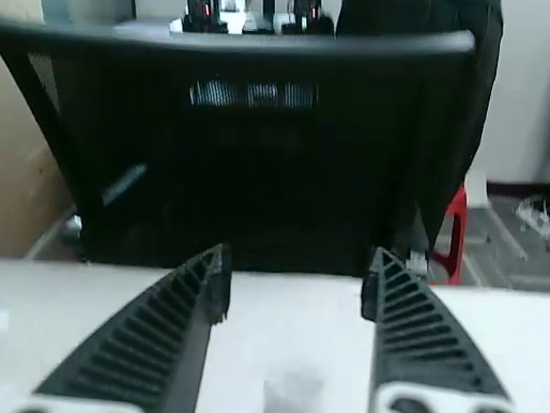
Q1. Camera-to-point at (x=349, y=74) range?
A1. 42.1 cm or so.

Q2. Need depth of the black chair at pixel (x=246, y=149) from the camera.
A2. Somewhere near 49.7 cm.

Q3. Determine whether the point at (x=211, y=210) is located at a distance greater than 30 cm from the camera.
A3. Yes

